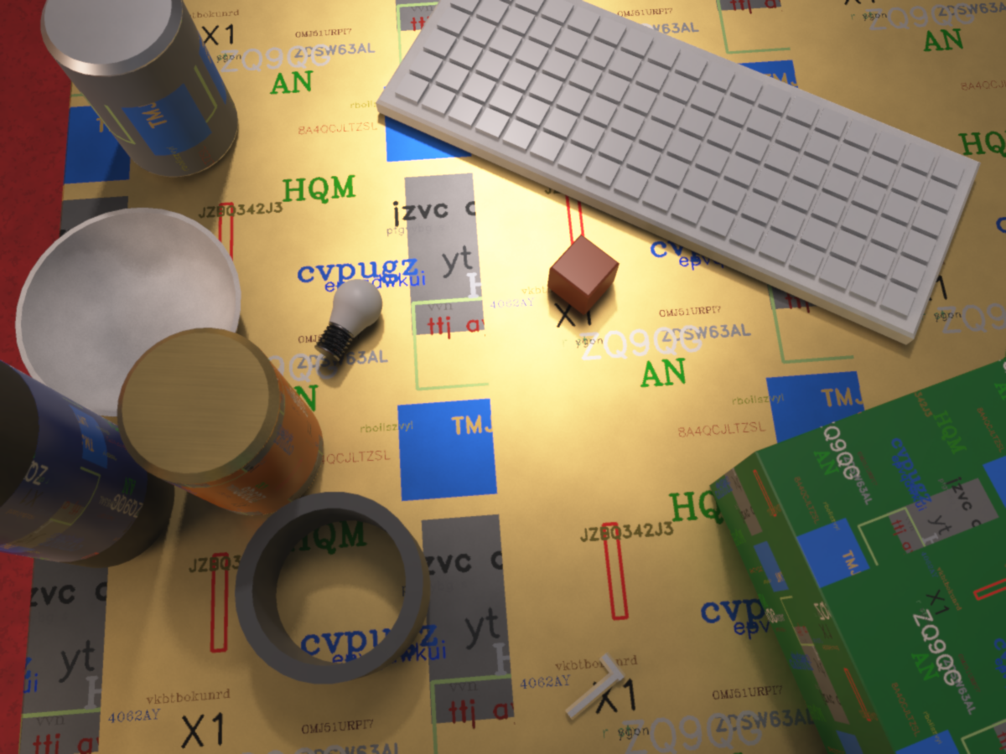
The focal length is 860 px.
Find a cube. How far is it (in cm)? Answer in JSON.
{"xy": [582, 274], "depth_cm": 49.7}
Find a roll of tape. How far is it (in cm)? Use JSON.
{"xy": [270, 564], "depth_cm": 45.4}
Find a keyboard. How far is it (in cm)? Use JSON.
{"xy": [692, 150], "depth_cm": 53.5}
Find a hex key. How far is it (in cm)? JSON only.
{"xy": [598, 687], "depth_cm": 45.4}
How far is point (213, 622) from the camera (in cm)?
46.9
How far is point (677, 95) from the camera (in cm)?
54.6
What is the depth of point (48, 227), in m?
1.370
